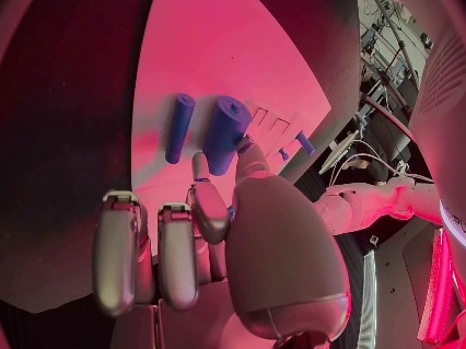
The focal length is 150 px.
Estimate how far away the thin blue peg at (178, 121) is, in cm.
10.7
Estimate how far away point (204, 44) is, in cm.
7.7
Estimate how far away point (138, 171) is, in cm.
12.0
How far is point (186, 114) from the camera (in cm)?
9.5
